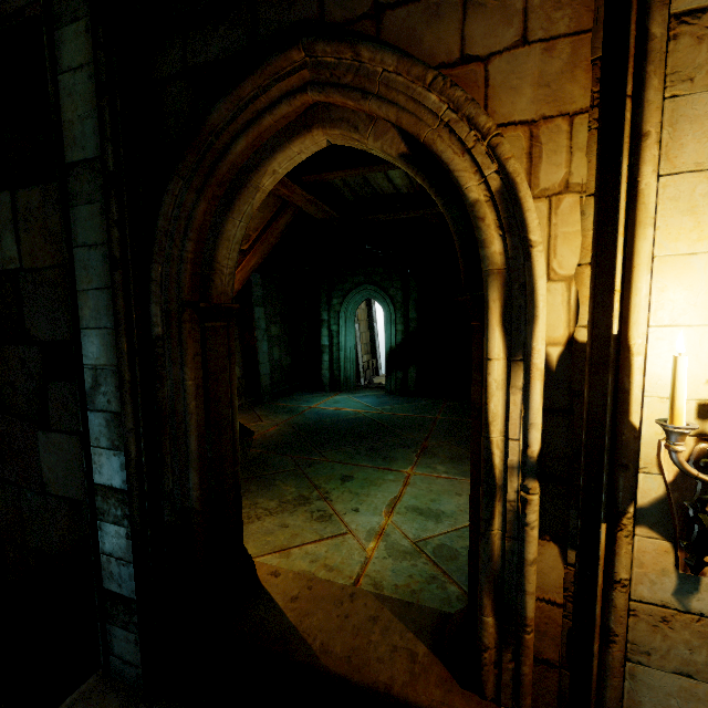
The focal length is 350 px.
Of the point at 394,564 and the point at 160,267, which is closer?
the point at 160,267

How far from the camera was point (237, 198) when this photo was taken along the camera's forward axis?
2680 millimetres

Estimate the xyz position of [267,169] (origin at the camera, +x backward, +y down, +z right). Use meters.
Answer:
(-2.61, -1.36, -0.64)

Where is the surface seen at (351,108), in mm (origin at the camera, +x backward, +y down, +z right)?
(-2311, -1599, -18)

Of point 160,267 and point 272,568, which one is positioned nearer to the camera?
point 160,267

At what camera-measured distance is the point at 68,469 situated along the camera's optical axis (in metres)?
3.52

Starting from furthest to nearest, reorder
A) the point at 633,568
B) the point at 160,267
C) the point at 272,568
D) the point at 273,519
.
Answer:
1. the point at 273,519
2. the point at 272,568
3. the point at 160,267
4. the point at 633,568

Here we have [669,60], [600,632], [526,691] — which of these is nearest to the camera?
[669,60]

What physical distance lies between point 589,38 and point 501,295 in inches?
49.9

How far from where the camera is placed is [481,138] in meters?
1.88

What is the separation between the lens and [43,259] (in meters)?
3.34

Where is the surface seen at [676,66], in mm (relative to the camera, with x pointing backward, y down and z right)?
(-1471, -1193, 1340)

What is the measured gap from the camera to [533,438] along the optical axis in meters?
1.89

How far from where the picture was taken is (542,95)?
1.80 metres

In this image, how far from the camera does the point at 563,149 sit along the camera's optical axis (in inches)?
70.1

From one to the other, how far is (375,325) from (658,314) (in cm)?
2246

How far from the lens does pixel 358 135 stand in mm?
2316

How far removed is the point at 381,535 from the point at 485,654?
287 centimetres

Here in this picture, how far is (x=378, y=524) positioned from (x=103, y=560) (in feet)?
11.1

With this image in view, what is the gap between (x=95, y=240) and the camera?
274 centimetres

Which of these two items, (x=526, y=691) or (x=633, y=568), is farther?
(x=526, y=691)

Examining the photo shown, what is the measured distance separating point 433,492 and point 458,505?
518 millimetres

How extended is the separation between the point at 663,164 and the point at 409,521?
5019mm
